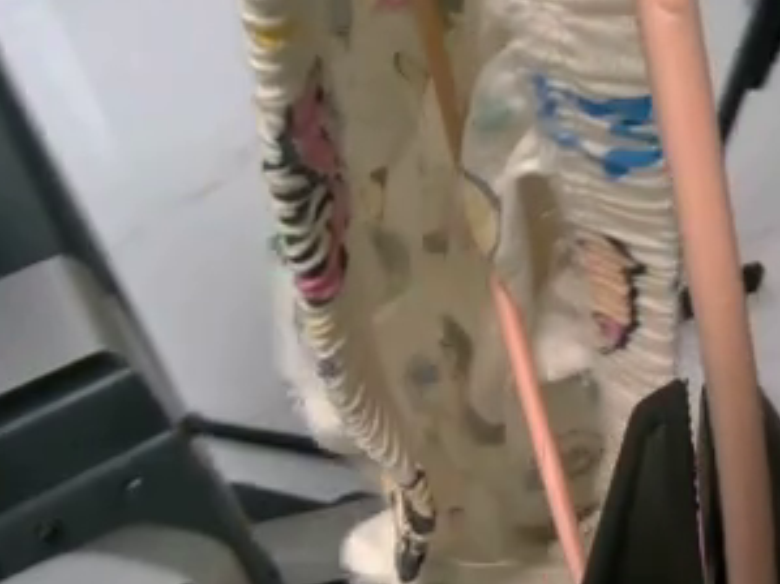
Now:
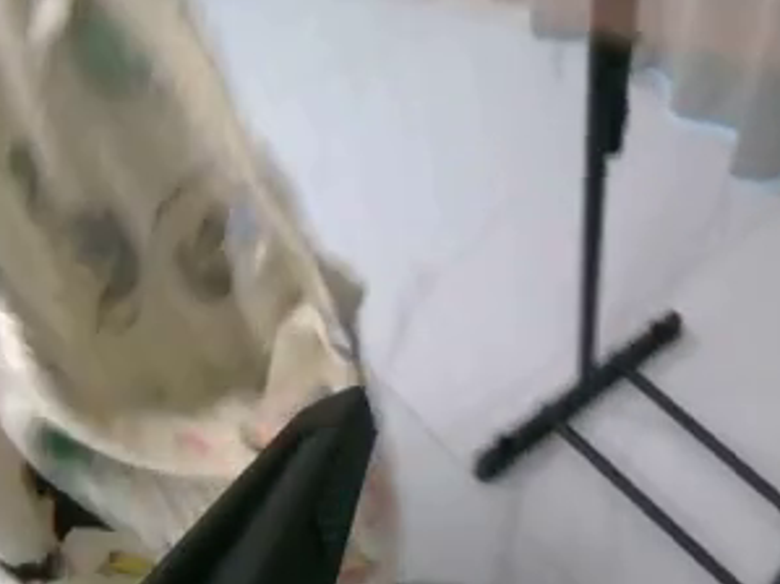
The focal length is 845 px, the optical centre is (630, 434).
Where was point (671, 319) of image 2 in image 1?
[757, 269]
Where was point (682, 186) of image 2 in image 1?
out of view
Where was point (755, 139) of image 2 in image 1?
out of view
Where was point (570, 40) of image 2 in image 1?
out of view
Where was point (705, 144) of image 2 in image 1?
out of view
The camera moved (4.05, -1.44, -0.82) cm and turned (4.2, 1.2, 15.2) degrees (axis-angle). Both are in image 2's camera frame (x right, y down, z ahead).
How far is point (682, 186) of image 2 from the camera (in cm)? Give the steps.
Same point in image 1: out of view, so can't triangulate
Depth ≈ 149.3 cm
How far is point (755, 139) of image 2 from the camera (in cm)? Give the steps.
Same point in image 1: out of view, so can't triangulate
Depth ≈ 146.3 cm
